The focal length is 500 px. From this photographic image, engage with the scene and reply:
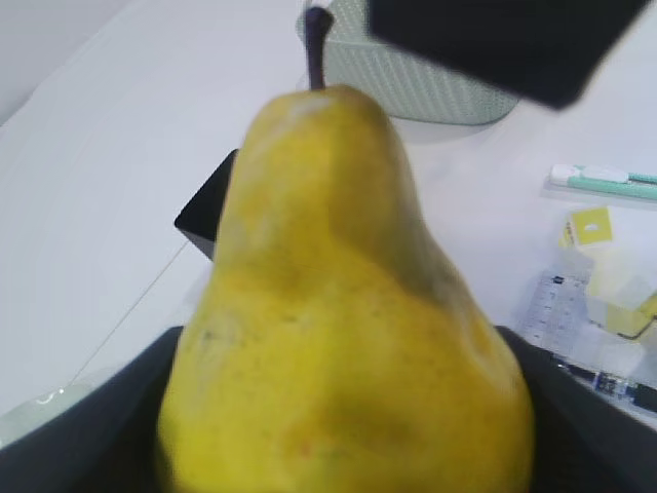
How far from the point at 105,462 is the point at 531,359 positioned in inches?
3.01

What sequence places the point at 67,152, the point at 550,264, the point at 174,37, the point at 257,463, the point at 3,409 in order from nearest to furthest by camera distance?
the point at 257,463 < the point at 550,264 < the point at 3,409 < the point at 67,152 < the point at 174,37

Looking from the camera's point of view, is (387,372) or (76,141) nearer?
(387,372)

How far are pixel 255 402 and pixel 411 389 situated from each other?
0.074ft

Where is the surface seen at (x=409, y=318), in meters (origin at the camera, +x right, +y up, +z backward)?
(0.012, -0.014, -0.078)

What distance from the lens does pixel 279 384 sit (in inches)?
2.85

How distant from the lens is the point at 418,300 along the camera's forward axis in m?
0.081

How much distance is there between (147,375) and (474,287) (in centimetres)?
28.2

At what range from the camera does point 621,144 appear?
1.193 feet

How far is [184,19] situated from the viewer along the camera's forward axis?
2.646 ft

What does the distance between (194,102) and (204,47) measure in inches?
5.02

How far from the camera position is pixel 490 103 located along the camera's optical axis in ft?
1.325

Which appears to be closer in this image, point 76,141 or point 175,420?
point 175,420

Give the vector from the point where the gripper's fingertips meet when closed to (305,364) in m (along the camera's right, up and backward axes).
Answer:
(-0.006, 0.012, 0.048)

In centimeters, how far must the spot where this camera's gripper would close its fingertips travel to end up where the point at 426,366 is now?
4.8

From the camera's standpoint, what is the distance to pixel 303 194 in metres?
0.080

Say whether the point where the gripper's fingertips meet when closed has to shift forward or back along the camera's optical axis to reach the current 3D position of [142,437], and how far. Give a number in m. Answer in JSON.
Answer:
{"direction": "back", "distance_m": 0.032}

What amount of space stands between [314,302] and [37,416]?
0.370 meters

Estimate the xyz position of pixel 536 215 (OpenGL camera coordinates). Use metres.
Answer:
(0.146, 0.010, -0.356)

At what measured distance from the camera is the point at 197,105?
63.3 centimetres

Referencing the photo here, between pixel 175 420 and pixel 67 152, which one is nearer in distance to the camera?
pixel 175 420

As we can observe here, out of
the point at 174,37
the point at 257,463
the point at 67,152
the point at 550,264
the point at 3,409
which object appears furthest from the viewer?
the point at 174,37

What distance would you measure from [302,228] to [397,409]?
0.030 meters

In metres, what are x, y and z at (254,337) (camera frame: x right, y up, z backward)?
(-0.011, -0.016, -0.077)

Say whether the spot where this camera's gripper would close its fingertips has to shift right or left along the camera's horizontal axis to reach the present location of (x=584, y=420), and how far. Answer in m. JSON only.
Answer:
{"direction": "right", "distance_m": 0.037}

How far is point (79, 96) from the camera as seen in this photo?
0.781 metres

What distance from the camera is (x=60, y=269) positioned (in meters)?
0.536
